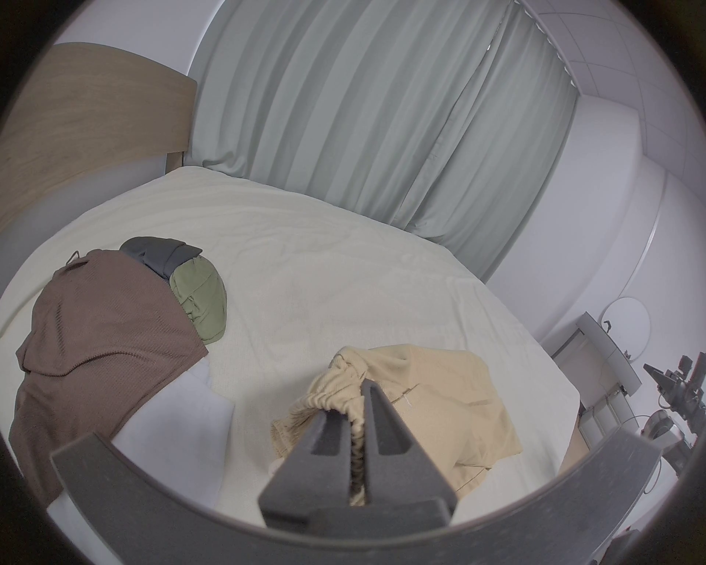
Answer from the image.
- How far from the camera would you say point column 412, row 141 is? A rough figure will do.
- 99 centimetres
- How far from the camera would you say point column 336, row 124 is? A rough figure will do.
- 87 centimetres
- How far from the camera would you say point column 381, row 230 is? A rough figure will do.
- 106 centimetres
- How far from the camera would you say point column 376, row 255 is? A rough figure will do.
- 70 centimetres
